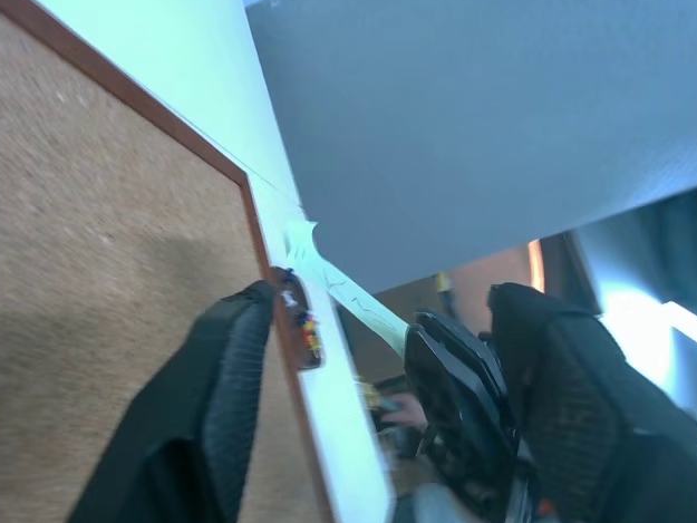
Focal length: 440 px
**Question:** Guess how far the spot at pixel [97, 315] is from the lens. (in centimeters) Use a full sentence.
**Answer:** The distance between the lens and the spot at pixel [97, 315] is 15.3 centimeters.

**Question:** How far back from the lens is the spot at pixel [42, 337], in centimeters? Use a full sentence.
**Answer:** From where the picture was taken, the spot at pixel [42, 337] is about 12.8 centimeters away.

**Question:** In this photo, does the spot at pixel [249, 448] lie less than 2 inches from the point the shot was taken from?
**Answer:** No

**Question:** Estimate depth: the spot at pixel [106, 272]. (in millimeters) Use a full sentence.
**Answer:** The spot at pixel [106, 272] has a depth from the camera of 164 millimeters.

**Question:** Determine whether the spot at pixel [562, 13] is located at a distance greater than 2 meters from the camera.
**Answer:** No

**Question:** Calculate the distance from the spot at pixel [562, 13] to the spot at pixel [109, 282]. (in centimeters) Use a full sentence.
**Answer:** The vector from the spot at pixel [562, 13] to the spot at pixel [109, 282] has a length of 74.6 centimeters.

